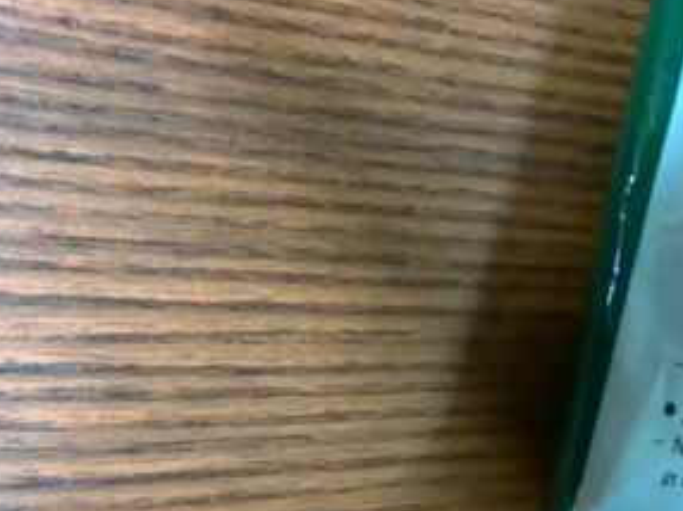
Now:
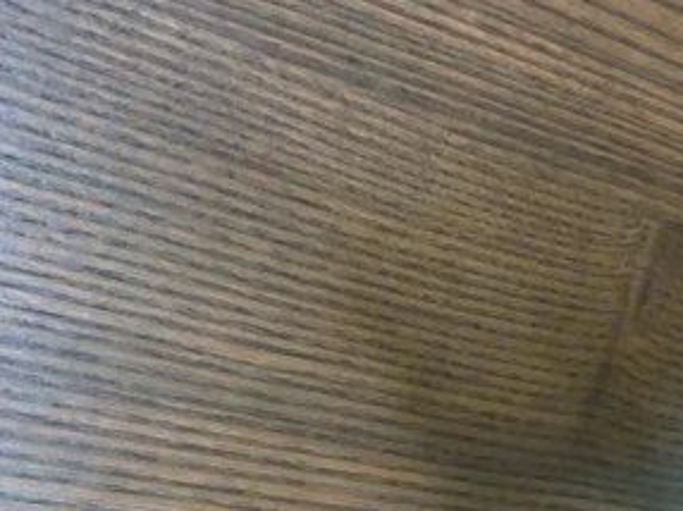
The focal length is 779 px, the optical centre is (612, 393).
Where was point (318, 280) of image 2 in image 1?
out of view
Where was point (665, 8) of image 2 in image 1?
out of view
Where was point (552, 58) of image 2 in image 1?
out of view
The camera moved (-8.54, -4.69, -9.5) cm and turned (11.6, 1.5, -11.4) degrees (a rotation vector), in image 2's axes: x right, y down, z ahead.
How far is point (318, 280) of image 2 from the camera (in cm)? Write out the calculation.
Same point in image 1: out of view, so can't triangulate
Estimated depth ~ 11.4 cm
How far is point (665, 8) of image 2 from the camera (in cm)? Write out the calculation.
Same point in image 1: out of view, so can't triangulate
Estimated depth ~ 13.0 cm
